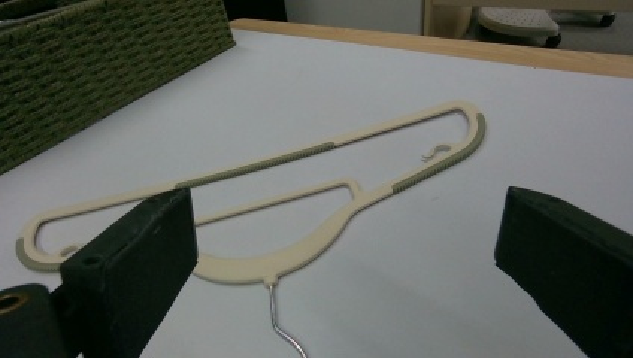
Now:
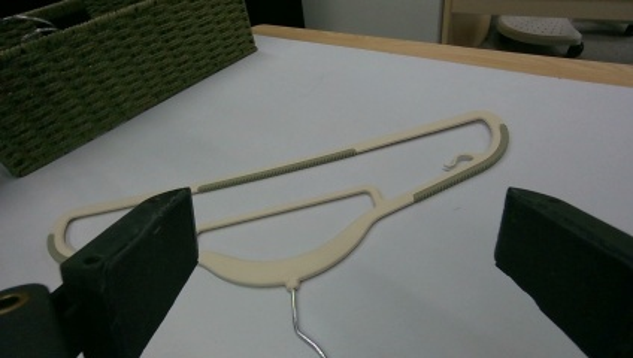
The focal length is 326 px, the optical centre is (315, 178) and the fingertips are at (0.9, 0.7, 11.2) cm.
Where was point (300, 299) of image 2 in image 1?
[278, 295]
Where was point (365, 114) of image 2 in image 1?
[343, 106]
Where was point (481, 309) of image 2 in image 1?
[463, 299]
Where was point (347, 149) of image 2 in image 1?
[325, 143]
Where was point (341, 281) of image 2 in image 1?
[320, 275]
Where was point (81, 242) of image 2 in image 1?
[54, 245]
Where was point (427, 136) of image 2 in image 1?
[406, 127]
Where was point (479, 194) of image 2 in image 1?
[458, 184]
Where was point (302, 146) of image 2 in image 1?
[280, 141]
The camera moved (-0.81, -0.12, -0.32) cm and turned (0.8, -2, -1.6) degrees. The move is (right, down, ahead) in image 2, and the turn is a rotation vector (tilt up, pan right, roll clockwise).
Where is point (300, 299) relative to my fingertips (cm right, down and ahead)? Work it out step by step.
In image 1: (278, 295)
Lens distortion: small
With the camera's turn undone = (278, 295) rotated by (-0.8, 2, 1.6) degrees = (286, 299)
Shift in x = 286 - 300 = -14 px
Pixels from centre = 286 - 315 = -29 px
Depth = (focal length * move right - pixels from centre * move ahead) / shift = (326 * (-0.81) - (-29) * (-0.32)) / (-14) = (-264.06 - 9.28) / (-14) = -273.34 / (-14) = 19.5 cm
Right of the camera = (x - centre x) * depth / focal length = (300 - 315) * 19.5 / 326 = -0.9 cm
Down from the camera = (y - centre y) * depth / focal length = (299 - 178) * 19.5 / 326 = 7.2 cm
From the fingertips = (right, down, depth) - fingertips = (-0.9, 7.2, 19.5) - (0.9, 0.7, 11.2) = (-1.8, 6.5, 8.3) cm
Would closing now pinch that exact spot? no
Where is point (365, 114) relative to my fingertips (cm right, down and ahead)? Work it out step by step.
In image 1: (343, 106)
Lens distortion: small
With the camera's turn undone = (343, 106) rotated by (-0.8, 2, 1.6) degrees = (356, 111)
Shift in x = 356 - 365 = -9 px, too small to triangulate
Depth: about 34.5 cm
Right of the camera = (x - centre x) * depth / focal length = (365 - 315) * 34.5 / 326 = 5.3 cm
Down from the camera = (y - centre y) * depth / focal length = (114 - 178) * 34.5 / 326 = -6.8 cm
From the fingertips = (right, down, depth) - fingertips = (5.3, -6.8, 34.5) - (0.9, 0.7, 11.2) = (4.4, -7.5, 23.3) cm
Would closing now pinch that exact spot? no
